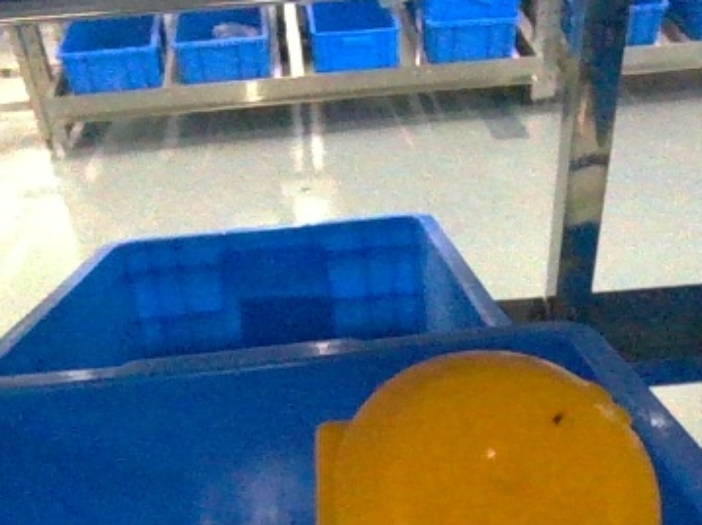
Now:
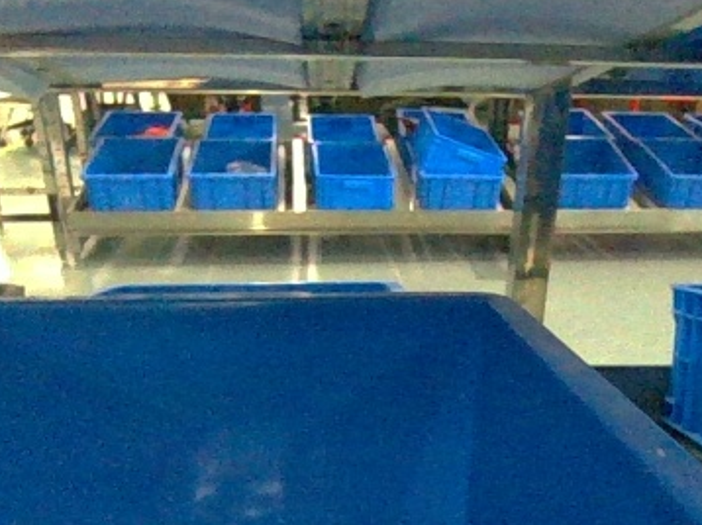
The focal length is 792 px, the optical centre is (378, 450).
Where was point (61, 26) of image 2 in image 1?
[15, 8]
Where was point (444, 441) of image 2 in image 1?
hidden
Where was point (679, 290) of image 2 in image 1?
out of view
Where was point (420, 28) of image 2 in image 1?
out of view
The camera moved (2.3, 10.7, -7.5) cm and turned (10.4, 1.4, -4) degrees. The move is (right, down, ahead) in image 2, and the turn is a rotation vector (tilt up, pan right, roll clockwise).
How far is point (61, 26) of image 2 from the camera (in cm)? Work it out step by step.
Same point in image 1: (15, 8)
Lens distortion: small
Without the rotation = (15, 8) rotated by (-10.4, -1.4, 4) degrees = (47, 155)
Shift in y = 155 - 26 = 129 px
Pixels from centre = 155 - 450 = -295 px
Depth = (focal length × move down - pixels from centre × move ahead) / shift = (792 × 10.7 - (-295) × (-7.5)) / 129 = (8474.4 - 2212.5) / 129 = 6261.9 / 129 = 48.5 cm
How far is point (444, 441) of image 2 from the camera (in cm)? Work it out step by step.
Same point in image 1: hidden, so can't triangulate
Depth ≈ 50.0 cm
